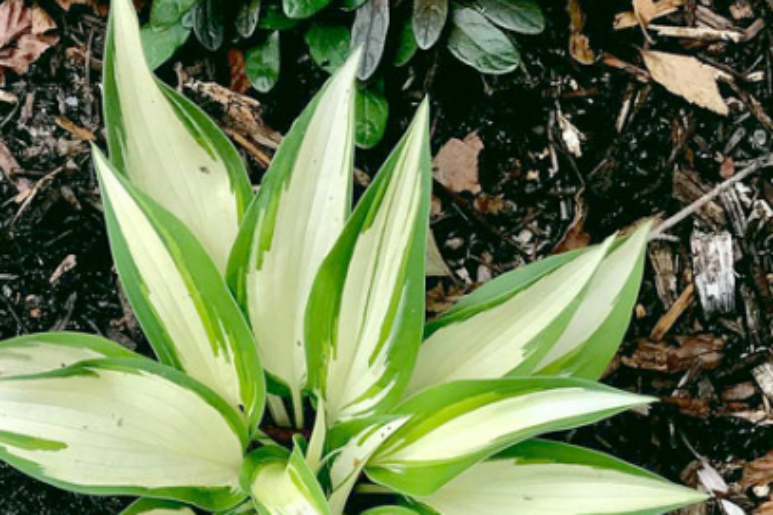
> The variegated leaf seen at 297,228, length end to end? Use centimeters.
Around 11.7 centimetres, longest side.
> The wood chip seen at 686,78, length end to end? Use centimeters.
Around 4.4 centimetres, longest side.
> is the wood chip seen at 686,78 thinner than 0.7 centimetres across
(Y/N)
N.
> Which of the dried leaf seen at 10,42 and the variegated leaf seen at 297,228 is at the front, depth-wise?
The variegated leaf is nearer.
